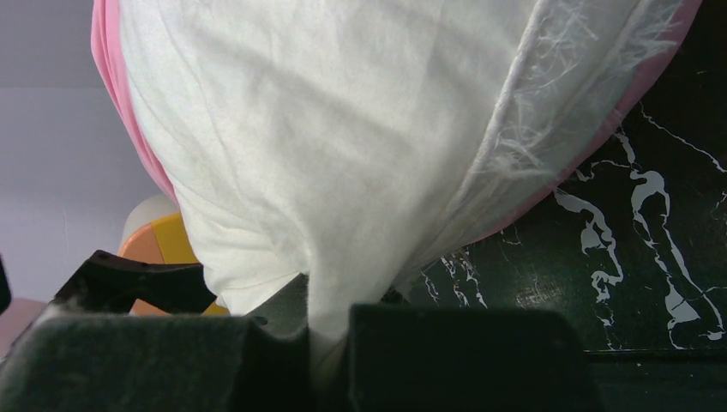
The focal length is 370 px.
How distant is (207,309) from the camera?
1.097ft

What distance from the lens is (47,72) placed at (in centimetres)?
77.8

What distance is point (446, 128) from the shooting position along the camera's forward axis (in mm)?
101

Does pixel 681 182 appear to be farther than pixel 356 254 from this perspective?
Yes

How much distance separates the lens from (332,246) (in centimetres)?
9.8

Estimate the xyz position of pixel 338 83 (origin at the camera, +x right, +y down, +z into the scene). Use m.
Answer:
(-0.008, -0.037, 0.110)

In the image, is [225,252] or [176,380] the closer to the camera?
[176,380]

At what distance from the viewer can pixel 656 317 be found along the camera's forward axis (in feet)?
0.766

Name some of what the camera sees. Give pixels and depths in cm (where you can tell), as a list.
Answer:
- broad white bulge (343, 145): 10.8 cm
- thin pink strip (105, 43)

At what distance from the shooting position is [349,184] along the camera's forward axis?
10.4 cm

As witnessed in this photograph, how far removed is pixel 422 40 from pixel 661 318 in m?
0.243

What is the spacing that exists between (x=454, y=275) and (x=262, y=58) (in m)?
0.296

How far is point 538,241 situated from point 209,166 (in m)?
0.248

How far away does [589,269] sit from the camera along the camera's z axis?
0.262m

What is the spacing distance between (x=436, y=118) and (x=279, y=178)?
4.9 cm

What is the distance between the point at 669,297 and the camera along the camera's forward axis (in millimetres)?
226

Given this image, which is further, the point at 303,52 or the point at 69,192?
the point at 69,192

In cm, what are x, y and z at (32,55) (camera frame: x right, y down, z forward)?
(-65.7, -30.6, 72.9)
